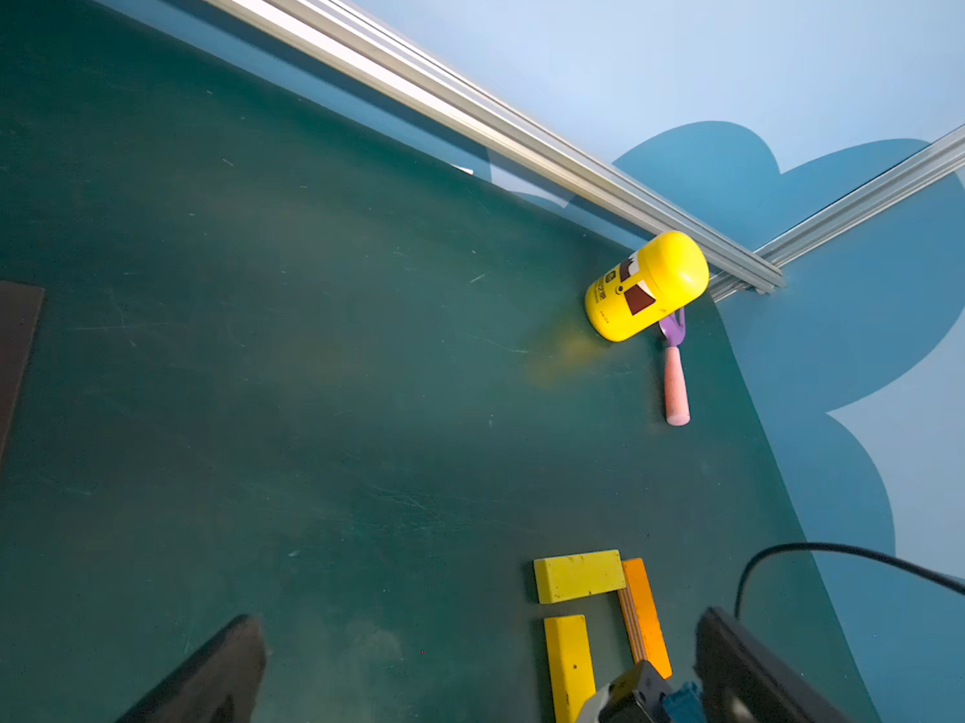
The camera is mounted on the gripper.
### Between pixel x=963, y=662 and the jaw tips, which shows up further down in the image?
pixel x=963, y=662

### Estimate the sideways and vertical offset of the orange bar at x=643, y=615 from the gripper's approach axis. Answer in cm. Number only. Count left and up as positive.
(-13.4, -24.3)

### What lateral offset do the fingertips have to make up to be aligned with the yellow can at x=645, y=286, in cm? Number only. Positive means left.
-16.2

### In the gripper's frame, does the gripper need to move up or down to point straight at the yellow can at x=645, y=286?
down

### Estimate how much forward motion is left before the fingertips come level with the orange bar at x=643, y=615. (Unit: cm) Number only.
16.7

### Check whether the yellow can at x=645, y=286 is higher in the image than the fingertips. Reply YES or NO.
YES

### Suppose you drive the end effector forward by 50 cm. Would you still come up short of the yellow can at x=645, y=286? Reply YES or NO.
NO

